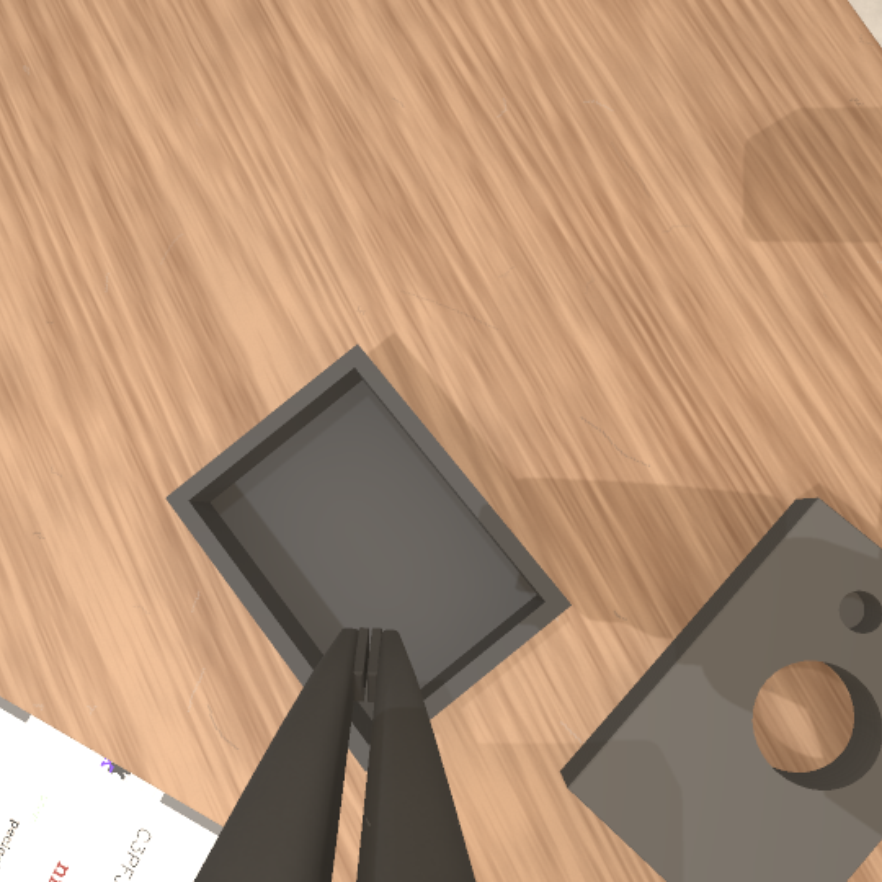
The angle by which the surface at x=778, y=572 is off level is 0°.
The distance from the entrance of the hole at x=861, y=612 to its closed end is 0.010 metres.
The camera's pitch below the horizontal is 83°.
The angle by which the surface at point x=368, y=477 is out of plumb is 90°.
